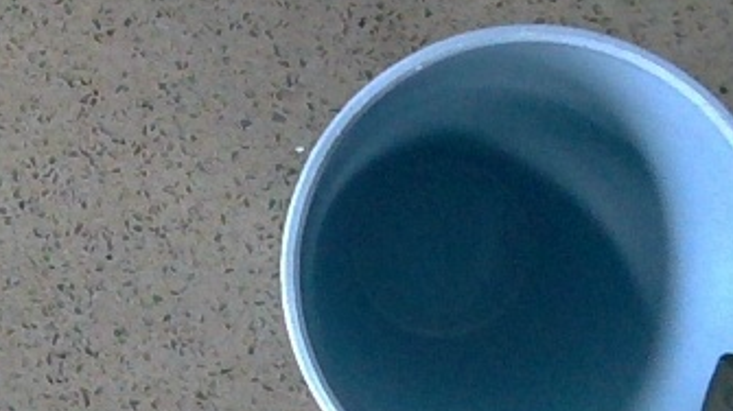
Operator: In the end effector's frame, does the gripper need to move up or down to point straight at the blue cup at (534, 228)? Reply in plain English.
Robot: To aim directly at the blue cup at (534, 228), the end effector must shift, in its own frame, down.
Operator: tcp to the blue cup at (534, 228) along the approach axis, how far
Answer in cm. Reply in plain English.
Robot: The blue cup at (534, 228) lies ahead of the gripper tips, along the gripper axis, by 12.3 centimetres.
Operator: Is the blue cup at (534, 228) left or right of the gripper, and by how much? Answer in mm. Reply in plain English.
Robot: Centering the tool tip on the blue cup at (534, 228) calls for a sideways translation of 67 millimetres to the right.
